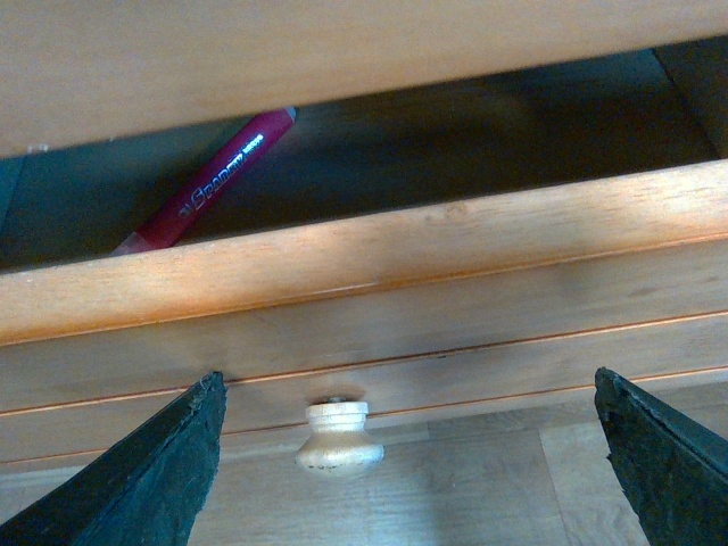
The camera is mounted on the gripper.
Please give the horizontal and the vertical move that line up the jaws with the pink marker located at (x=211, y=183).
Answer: Move 81mm left and 2mm up.
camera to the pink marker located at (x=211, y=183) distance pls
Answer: I'd estimate 213mm.
